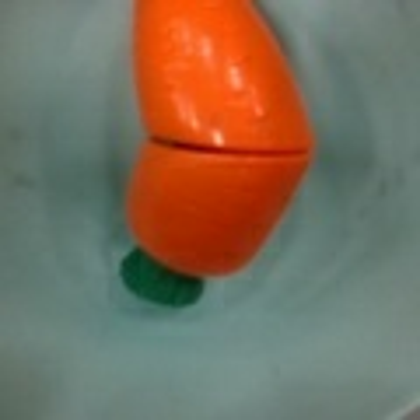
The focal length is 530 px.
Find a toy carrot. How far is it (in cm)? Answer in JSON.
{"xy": [229, 145], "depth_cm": 10.0}
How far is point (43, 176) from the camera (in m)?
0.132
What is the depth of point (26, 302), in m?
0.124
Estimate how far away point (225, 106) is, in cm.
9.9
